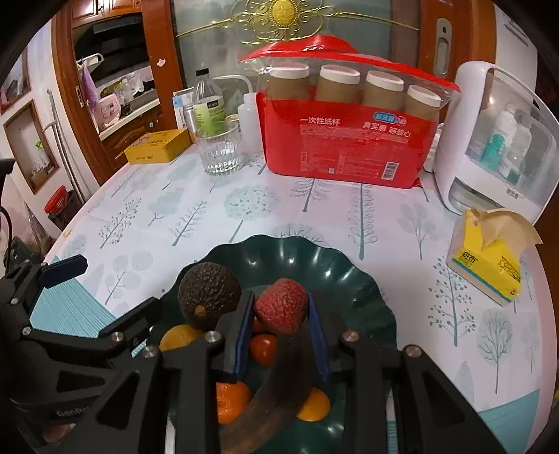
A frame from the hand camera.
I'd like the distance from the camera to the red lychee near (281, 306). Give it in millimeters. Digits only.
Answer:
106
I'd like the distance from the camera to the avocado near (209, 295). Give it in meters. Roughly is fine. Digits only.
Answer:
0.16
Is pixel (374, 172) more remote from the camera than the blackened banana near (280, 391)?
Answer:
yes
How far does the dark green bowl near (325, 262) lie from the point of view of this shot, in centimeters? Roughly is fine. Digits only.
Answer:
22
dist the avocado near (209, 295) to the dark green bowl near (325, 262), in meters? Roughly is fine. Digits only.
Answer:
0.13
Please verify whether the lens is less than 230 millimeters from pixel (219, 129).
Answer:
no
